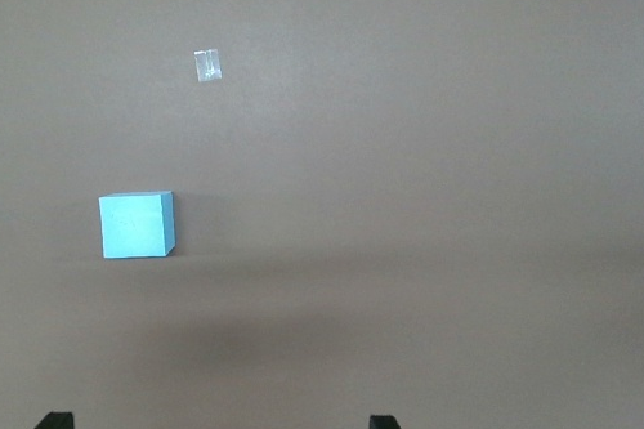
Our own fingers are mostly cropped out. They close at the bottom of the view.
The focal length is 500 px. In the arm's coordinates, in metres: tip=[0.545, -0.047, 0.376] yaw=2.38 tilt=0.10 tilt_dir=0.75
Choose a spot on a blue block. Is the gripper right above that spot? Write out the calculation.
Blue block: pixel (138, 218)
Going straight down, the gripper lands at: (247, 228)
Offset right in the image ~ -0.101 m
Offset up in the image ~ 0.023 m
Image right, in the arm's axes = (cos(yaw), sin(yaw)) = (cos(2.38), sin(2.38)) = (-0.724, 0.690)
Image up, in the arm's axes = (-sin(yaw), cos(yaw)) = (-0.690, -0.724)
Move = offset right * image right + offset up * image up = -0.101 * (-0.724, 0.690) + 0.023 * (-0.690, -0.724) = (0.057, -0.086) m
New position = tip + move = (0.545, -0.047) + (0.057, -0.086) = (0.602, -0.133) m
Length of the move = sqrt(0.057**2 + (-0.086)**2) = 0.103 m
Lined up (within 0.02 m)? 0.103 >= 0.02, so no
